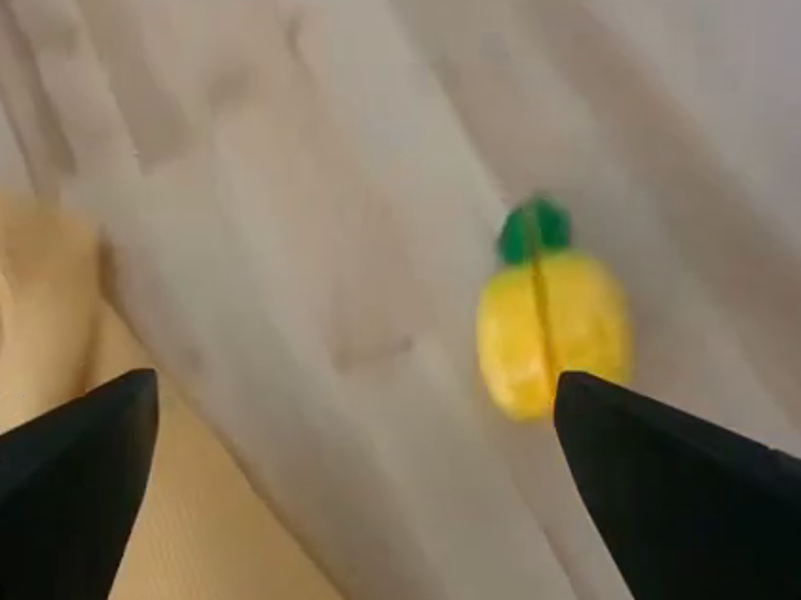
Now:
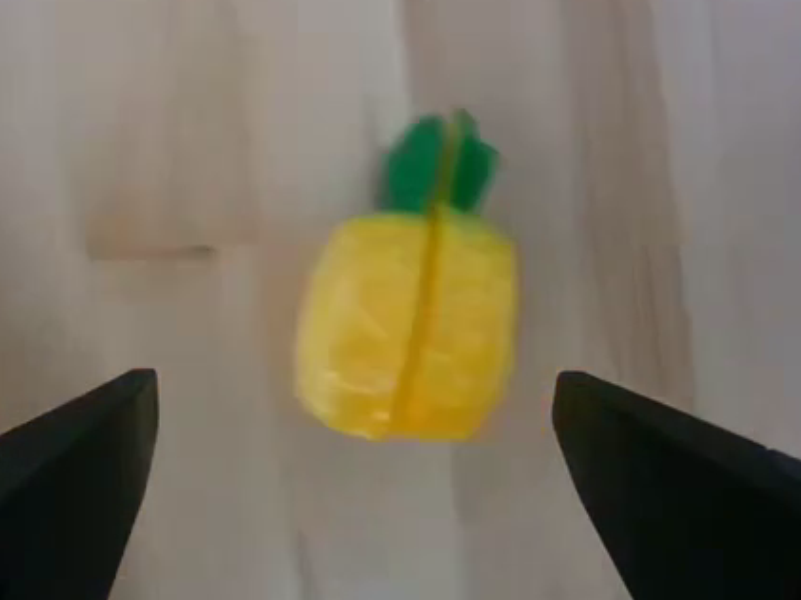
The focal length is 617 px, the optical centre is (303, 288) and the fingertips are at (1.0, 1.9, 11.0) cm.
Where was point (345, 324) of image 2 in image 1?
[501, 338]
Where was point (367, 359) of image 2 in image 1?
[520, 357]
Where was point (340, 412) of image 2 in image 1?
[519, 397]
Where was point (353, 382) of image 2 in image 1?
[516, 372]
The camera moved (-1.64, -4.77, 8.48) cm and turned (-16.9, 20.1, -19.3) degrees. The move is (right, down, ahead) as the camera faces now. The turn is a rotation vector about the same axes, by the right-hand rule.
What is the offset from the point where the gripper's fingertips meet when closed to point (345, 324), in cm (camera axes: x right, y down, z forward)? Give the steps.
In image 1: (501, 338)
Lens distortion: small
Without the rotation = (501, 338) rotated by (16.9, -20.1, 19.3) degrees = (285, 182)
Disparity in y = 182 − 324 = -142 px
Pixels from centre = 182 − 288 = -106 px
Depth = (focal length × move down − pixels from centre × move ahead) / disparity = (617 × (-4.77) − (-106) × 8.48) / (-142) = (-2943.09 − (-898.88)) / (-142) = -2044.21 / (-142) = 14.4 cm
Right of the camera = (x − centre x) × depth / focal length = (345 − 303) × 14.4 / 617 = 1.0 cm
Down from the camera = (y − centre y) × depth / focal length = (324 − 288) × 14.4 / 617 = 0.8 cm
From the fingertips = (right, down, depth) − fingertips = (1.0, 0.8, 14.4) − (1.0, 1.9, 11.0) = (0.0, -1.1, 3.4) cm
Is that point where the fingertips would close? no
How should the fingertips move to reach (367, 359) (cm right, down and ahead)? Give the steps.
In image 1: (520, 357)
Lens distortion: small
Without the rotation = (520, 357) rotated by (16.9, -20.1, 19.3) degrees = (295, 205)
Disparity in y = 205 − 359 = -154 px
Pixels from centre = 205 − 288 = -83 px
Depth = (focal length × move down − pixels from centre × move ahead) / disparity = (617 × (-4.77) − (-83) × 8.48) / (-154) = (-2943.09 − (-703.84)) / (-154) = -2239.25 / (-154) = 14.5 cm
Right of the camera = (x − centre x) × depth / focal length = (367 − 303) × 14.5 / 617 = 1.5 cm
Down from the camera = (y − centre y) × depth / focal length = (359 − 288) × 14.5 / 617 = 1.7 cm
From the fingertips = (right, down, depth) − fingertips = (1.5, 1.7, 14.5) − (1.0, 1.9, 11.0) = (0.5, -0.2, 3.5) cm
Is that point where the fingertips would close? no
